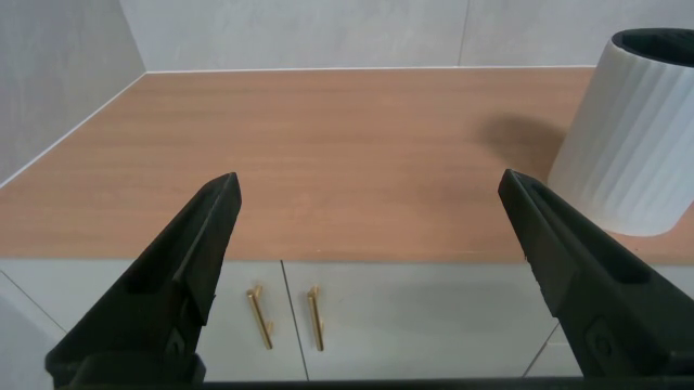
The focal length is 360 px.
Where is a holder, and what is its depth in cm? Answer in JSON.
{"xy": [634, 130], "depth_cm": 35.6}
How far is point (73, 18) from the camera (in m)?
0.681
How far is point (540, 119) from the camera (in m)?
0.659
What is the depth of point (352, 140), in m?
0.610
